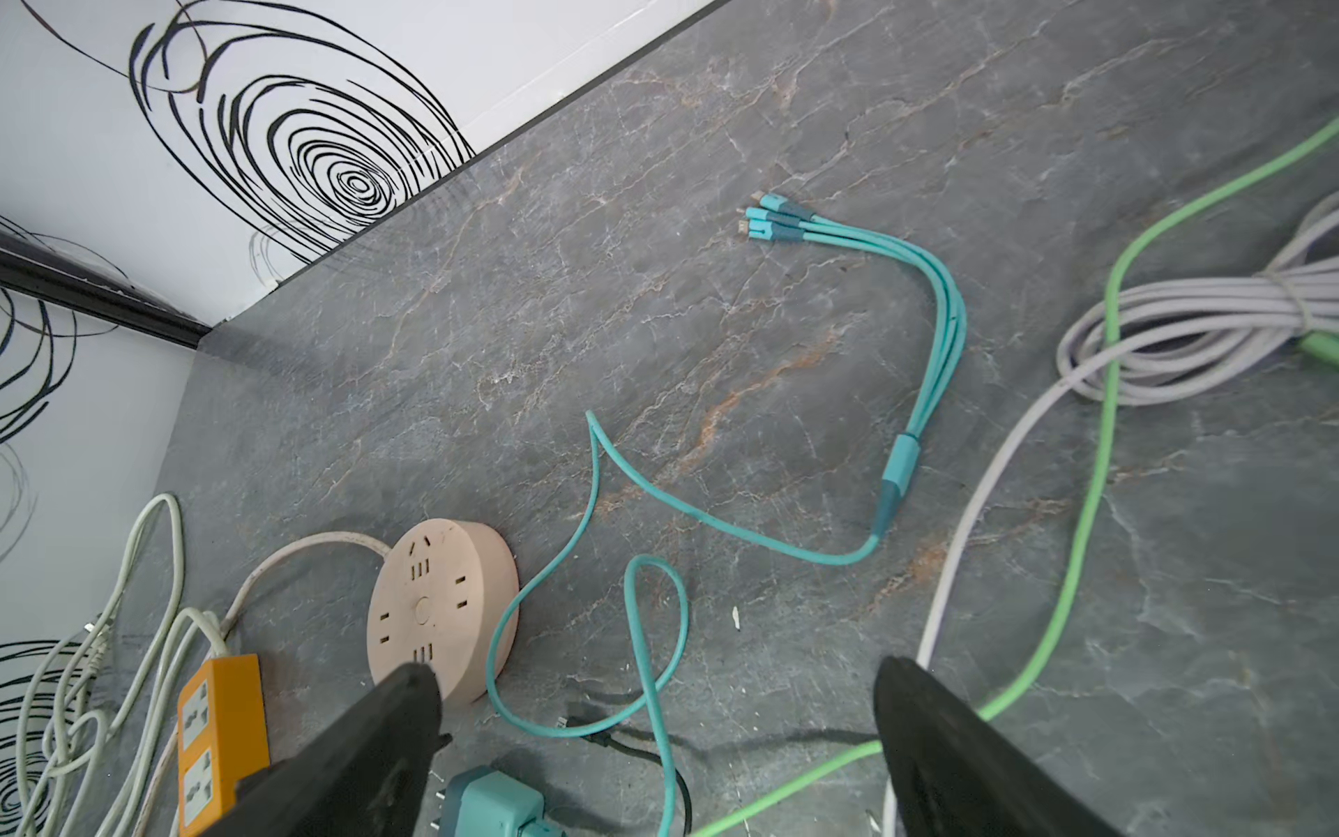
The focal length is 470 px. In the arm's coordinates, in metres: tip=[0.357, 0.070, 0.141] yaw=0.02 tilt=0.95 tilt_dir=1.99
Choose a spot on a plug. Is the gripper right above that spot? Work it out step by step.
Plug: at (500, 800)
Going straight down, the gripper lands at: (795, 644)
Gap right in the picture ≈ -0.143 m
Gap up in the picture ≈ -0.064 m
Picture right, in the arm's axes = (cos(yaw), sin(yaw)) = (cos(0.02), sin(0.02)) = (1.000, 0.020)
Picture up, in the arm's axes = (-sin(yaw), cos(yaw)) = (-0.020, 1.000)
Move = gap right * picture right + gap up * picture up = -0.143 * (1.000, 0.020) + (-0.064) * (-0.020, 1.000) = (-0.142, -0.067) m
Target = tip + move = (0.357, 0.070) + (-0.142, -0.067) = (0.215, 0.003) m
Length of the move = sqrt((-0.142)^2 + (-0.067)^2) = 0.157 m
Lined up (within 0.02 m)? 0.157 >= 0.02, so no
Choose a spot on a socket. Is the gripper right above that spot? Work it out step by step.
Socket: at (434, 609)
Going straight down, the gripper lands at: (795, 644)
Gap right in the picture ≈ -0.197 m
Gap up in the picture ≈ 0.016 m
Picture right, in the arm's axes = (cos(yaw), sin(yaw)) = (cos(0.02), sin(0.02)) = (1.000, 0.020)
Picture up, in the arm's axes = (-sin(yaw), cos(yaw)) = (-0.020, 1.000)
Move = gap right * picture right + gap up * picture up = -0.197 * (1.000, 0.020) + 0.016 * (-0.020, 1.000) = (-0.197, 0.012) m
Target = tip + move = (0.357, 0.070) + (-0.197, 0.012) = (0.160, 0.082) m
Length of the move = sqrt((-0.197)^2 + 0.012^2) = 0.197 m
Lined up (within 0.02 m)? 0.197 >= 0.02, so no
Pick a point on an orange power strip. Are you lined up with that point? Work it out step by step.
Orange power strip: at (217, 732)
Going straight down, the gripper lands at: (795, 644)
Gap right in the picture ≈ -0.412 m
Gap up in the picture ≈ -0.059 m
Picture right, in the arm's axes = (cos(yaw), sin(yaw)) = (cos(0.02), sin(0.02)) = (1.000, 0.020)
Picture up, in the arm's axes = (-sin(yaw), cos(yaw)) = (-0.020, 1.000)
Move = gap right * picture right + gap up * picture up = -0.412 * (1.000, 0.020) + (-0.059) * (-0.020, 1.000) = (-0.411, -0.067) m
Target = tip + move = (0.357, 0.070) + (-0.411, -0.067) = (-0.054, 0.003) m
Length of the move = sqrt((-0.411)^2 + (-0.067)^2) = 0.416 m
Lined up (within 0.02 m)? 0.416 >= 0.02, so no
